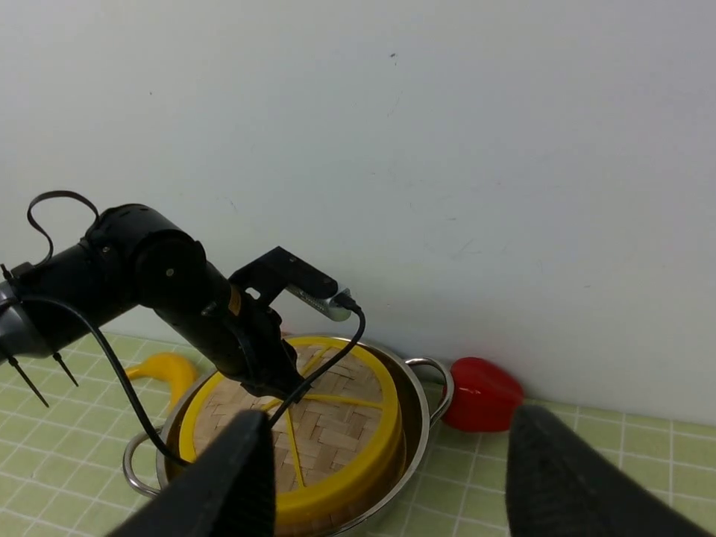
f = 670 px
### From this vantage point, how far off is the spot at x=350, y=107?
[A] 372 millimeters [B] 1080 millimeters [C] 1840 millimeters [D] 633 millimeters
[D] 633 millimeters

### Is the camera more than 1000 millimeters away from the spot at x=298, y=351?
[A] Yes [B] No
[B] No

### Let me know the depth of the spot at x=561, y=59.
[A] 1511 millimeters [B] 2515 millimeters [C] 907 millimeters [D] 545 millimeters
[D] 545 millimeters

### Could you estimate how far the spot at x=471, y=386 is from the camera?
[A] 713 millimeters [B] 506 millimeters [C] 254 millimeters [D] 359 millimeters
[A] 713 millimeters

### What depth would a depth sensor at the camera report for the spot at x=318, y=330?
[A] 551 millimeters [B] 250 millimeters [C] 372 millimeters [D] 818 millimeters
[D] 818 millimeters

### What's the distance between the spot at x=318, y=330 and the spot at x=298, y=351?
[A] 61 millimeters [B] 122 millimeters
[A] 61 millimeters

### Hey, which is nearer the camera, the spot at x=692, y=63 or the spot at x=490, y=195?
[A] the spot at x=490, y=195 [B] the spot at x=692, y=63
[B] the spot at x=692, y=63

